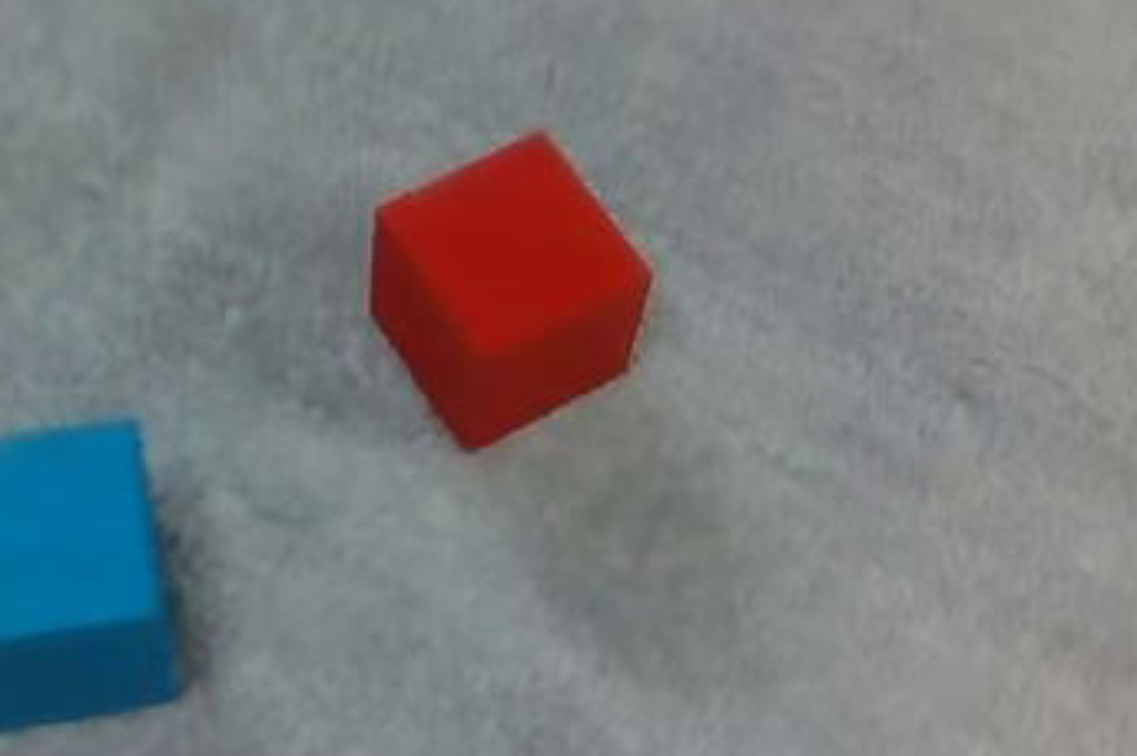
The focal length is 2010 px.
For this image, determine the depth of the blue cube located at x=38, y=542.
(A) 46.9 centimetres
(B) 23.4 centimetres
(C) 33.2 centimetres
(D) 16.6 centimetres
C
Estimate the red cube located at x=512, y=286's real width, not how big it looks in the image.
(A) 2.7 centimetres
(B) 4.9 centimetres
B
